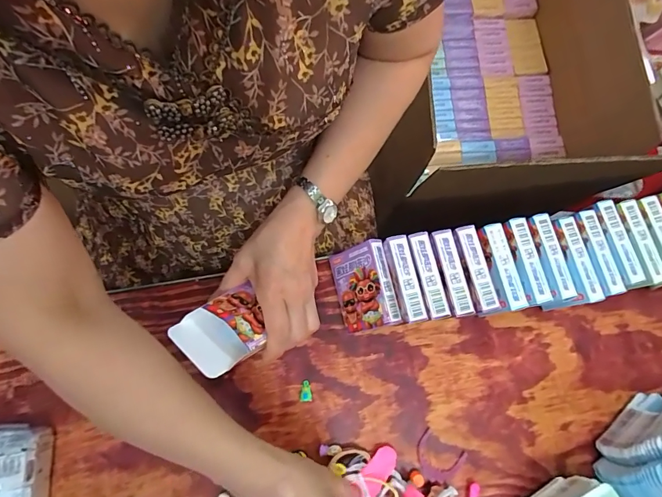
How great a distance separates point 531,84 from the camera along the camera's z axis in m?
0.809

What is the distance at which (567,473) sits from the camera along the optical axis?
447 millimetres

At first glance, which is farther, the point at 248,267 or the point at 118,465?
the point at 118,465

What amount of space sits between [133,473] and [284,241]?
1.018ft

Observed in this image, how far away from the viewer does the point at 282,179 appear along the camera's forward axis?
43.5 cm

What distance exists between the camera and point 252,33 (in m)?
0.232

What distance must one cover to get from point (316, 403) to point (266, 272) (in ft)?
0.594

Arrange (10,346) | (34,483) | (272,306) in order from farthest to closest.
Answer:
(34,483) → (272,306) → (10,346)

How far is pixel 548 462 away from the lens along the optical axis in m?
0.451

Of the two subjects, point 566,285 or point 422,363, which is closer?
point 566,285

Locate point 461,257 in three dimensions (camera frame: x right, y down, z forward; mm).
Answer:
(137, 9, 430)

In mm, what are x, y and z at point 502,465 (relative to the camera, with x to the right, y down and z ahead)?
(187, 236, 445)

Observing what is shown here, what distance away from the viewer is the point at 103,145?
24.8cm

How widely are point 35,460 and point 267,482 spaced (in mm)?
269

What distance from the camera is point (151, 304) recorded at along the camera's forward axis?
1.558 feet

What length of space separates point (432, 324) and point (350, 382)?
116mm

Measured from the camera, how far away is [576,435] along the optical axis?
1.498ft

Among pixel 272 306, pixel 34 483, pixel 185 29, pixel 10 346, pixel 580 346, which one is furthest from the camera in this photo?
pixel 580 346

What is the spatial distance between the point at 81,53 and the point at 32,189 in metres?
0.107

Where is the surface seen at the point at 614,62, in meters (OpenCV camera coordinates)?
(0.404, -0.265, 0.585)

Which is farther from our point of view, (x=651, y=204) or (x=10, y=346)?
(x=651, y=204)

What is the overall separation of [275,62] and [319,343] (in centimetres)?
31.6

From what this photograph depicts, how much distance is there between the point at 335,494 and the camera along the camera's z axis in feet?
1.221
